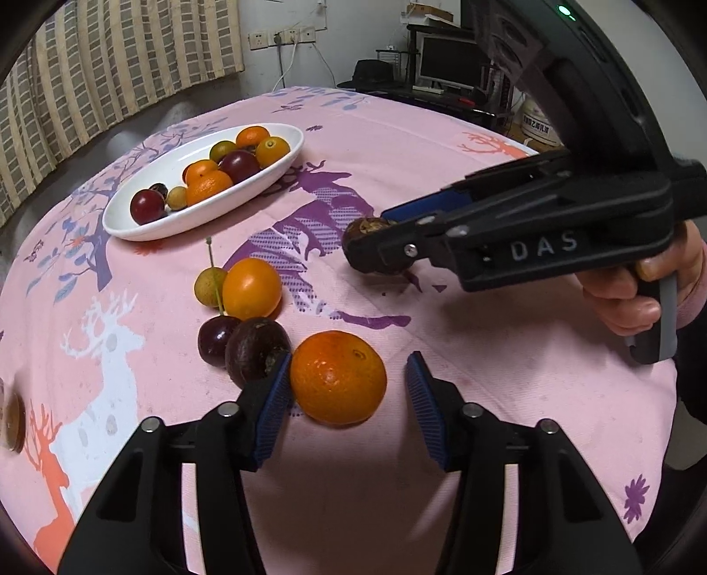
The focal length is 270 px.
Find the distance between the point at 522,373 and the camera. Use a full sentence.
The z-distance from the camera to the point at 522,373 is 123 mm.
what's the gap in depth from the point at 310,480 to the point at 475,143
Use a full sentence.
The range offset of the point at 475,143 beyond the point at 310,480 is 214 mm.
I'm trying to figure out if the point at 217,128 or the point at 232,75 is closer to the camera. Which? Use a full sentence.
Weighing the point at 217,128 against the point at 232,75 for camera distance, the nearer is the point at 217,128.
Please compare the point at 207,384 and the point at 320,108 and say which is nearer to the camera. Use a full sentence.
The nearer to the camera, of the point at 207,384 and the point at 320,108, is the point at 207,384.
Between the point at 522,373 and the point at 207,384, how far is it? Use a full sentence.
The straight-line distance between the point at 207,384 and the point at 522,373 is 174 mm.
